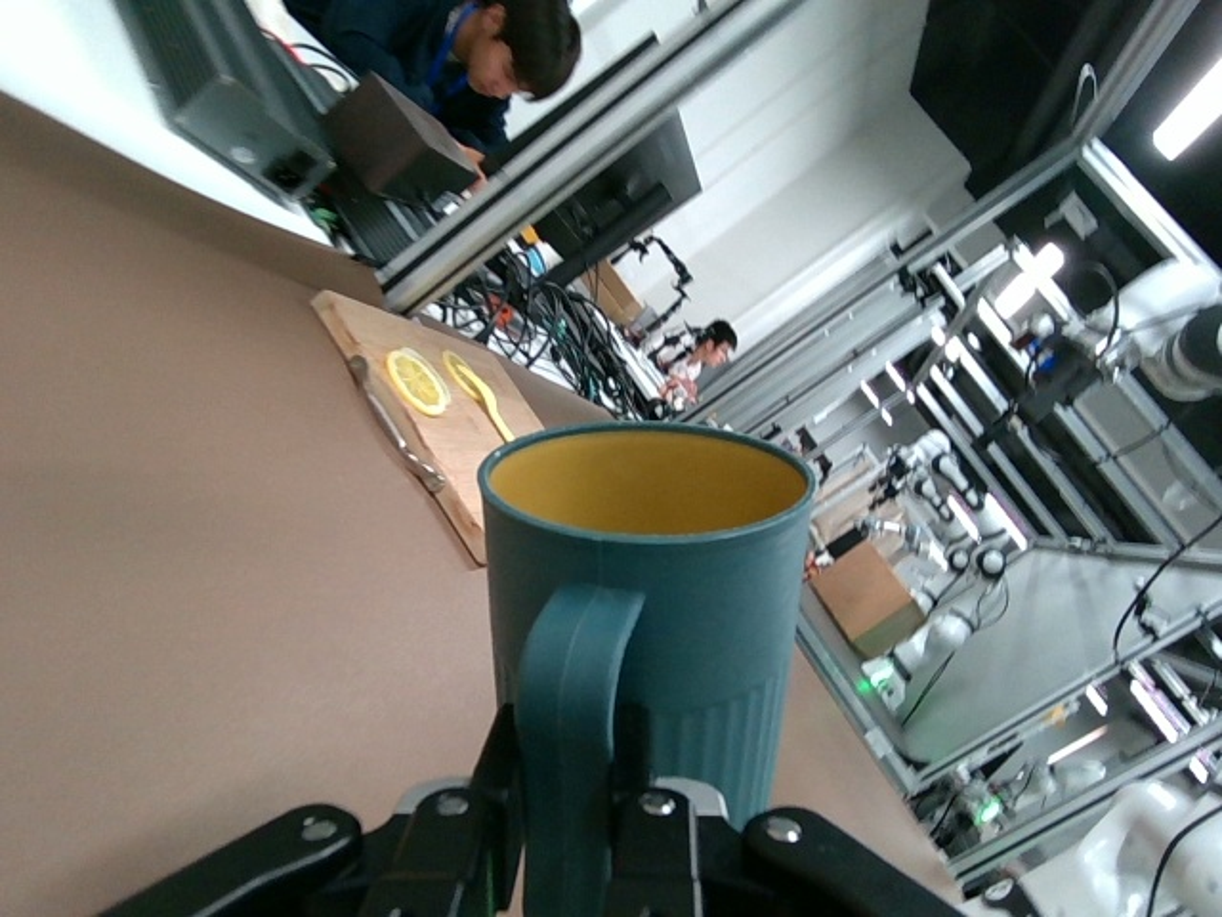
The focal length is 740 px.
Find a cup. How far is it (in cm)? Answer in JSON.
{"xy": [646, 543], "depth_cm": 13.0}
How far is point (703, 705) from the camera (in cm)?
14.2
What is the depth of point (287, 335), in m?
0.484
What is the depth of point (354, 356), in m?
0.533
